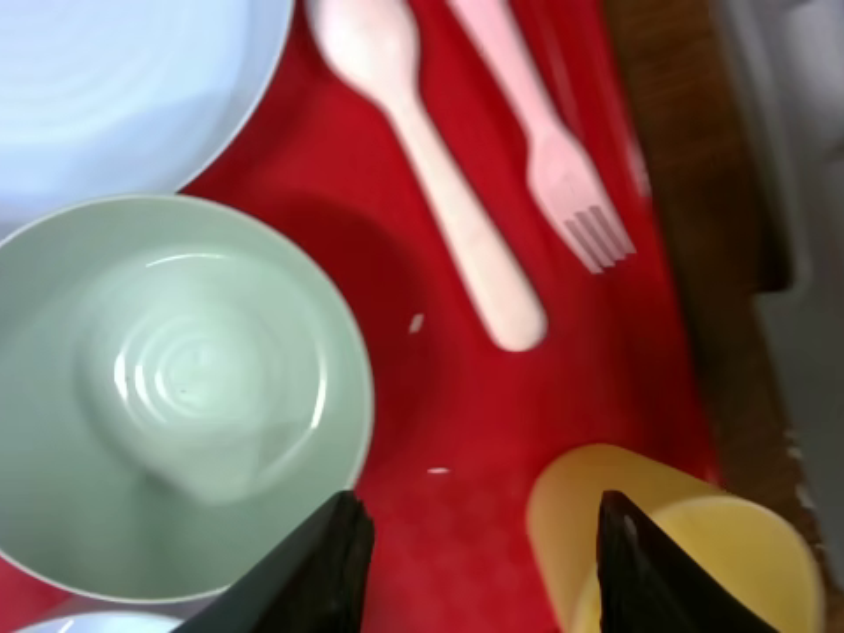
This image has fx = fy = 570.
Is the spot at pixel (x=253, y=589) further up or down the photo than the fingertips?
The spot at pixel (x=253, y=589) is further down in the photo.

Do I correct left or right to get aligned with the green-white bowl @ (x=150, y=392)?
Should be left.

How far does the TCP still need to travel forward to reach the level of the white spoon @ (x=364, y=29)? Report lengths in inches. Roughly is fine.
Roughly 6 in ahead of the tips.

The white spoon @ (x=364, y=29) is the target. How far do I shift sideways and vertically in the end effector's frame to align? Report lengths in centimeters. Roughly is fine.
Move 4 cm left and 8 cm up.

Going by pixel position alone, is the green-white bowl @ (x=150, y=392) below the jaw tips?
Nope.

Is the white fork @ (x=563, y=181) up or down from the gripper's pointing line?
You'd move up.

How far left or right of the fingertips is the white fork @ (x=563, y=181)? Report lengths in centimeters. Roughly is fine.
Close to 3 cm right.

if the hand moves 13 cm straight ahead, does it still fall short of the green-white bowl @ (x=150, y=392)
nope

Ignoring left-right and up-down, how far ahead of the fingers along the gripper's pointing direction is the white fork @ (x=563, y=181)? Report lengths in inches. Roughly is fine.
6 in from the fingertips.

